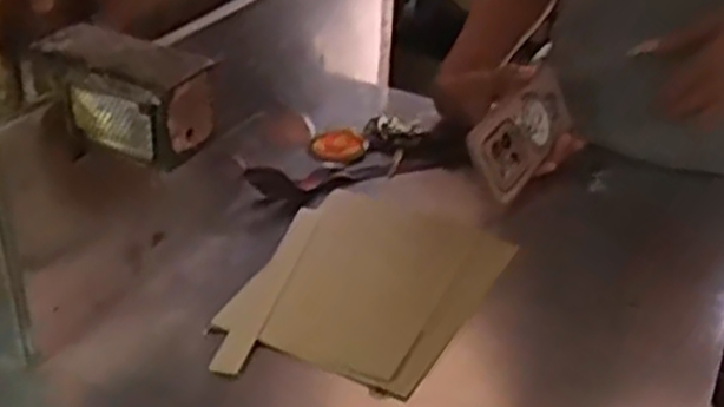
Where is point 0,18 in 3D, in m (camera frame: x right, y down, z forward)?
(-0.215, -0.111, 0.590)

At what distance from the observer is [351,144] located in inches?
35.15

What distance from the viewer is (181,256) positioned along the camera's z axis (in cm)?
74.2

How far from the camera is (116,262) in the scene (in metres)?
0.704

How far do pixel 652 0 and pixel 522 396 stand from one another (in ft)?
1.586

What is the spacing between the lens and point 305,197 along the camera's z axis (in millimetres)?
801

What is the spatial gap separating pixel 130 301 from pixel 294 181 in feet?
0.634

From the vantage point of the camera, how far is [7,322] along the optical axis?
0.638 metres

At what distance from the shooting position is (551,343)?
1.016 m

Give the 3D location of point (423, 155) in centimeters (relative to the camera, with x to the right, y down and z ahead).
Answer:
(6.1, -4.7, 89.8)

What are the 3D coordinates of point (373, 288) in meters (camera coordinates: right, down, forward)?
(0.011, 0.076, 0.830)

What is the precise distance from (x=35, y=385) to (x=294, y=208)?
0.814 feet

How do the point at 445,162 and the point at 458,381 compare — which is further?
the point at 458,381

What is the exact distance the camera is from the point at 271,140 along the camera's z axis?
89.8cm

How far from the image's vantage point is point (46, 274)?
26.21 inches

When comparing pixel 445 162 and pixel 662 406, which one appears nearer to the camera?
pixel 445 162

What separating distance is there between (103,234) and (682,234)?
0.529 meters

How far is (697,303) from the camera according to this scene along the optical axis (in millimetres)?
925

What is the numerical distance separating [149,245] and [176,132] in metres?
0.151

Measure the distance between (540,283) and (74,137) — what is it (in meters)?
0.534
